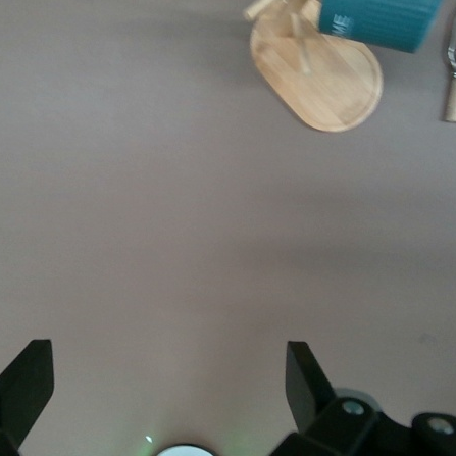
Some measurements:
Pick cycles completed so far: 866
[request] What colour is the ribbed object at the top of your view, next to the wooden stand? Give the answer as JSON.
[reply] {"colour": "teal"}
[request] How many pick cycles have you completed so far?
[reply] I have completed 866 pick cycles so far.
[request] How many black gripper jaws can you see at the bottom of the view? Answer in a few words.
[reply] Two jaws
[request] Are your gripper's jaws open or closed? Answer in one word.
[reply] Open
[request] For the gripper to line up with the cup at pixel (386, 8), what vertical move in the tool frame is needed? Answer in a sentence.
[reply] To bring the jaws onto the cup at pixel (386, 8) vertically in the wrist view, the gripper should travel 23.2 centimetres up.
